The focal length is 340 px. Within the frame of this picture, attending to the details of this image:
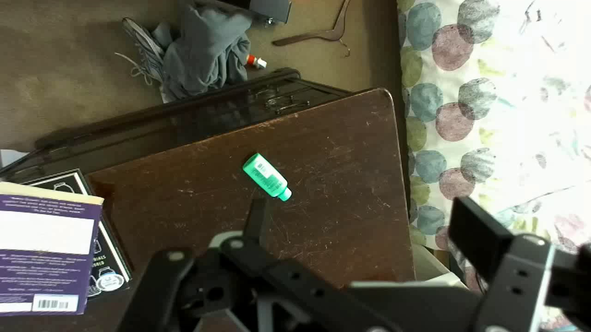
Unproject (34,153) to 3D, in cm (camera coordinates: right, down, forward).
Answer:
(-89.8, -5.0, 115.7)

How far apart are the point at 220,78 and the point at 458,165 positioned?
35.55 inches

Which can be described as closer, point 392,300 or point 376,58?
point 392,300

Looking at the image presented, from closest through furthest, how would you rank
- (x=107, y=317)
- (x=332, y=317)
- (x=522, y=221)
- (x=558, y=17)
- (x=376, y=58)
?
1. (x=332, y=317)
2. (x=107, y=317)
3. (x=558, y=17)
4. (x=522, y=221)
5. (x=376, y=58)

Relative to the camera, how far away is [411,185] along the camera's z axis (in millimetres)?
1373

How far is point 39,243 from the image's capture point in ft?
1.691

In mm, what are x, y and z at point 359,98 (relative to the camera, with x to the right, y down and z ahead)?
(111, -124, 605)

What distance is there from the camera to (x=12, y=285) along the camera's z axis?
522 millimetres

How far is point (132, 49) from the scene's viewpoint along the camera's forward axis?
1.220 m

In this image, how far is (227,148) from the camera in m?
0.568

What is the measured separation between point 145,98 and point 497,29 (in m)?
1.218

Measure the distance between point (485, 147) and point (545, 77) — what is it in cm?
27.7

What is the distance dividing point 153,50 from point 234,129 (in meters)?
0.755

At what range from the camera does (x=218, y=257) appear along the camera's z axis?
114 millimetres

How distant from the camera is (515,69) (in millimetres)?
1069

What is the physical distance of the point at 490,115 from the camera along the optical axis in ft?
3.672

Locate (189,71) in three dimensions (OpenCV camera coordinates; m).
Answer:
(-0.359, -0.321, 1.124)

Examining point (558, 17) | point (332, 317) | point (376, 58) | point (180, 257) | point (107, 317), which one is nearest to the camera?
point (332, 317)

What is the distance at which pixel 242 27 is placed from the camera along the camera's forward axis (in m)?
1.095

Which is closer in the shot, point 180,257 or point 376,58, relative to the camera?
point 180,257

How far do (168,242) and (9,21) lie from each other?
3.593 feet

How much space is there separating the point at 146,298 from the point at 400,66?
4.854ft

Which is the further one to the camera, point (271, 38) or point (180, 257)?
point (271, 38)
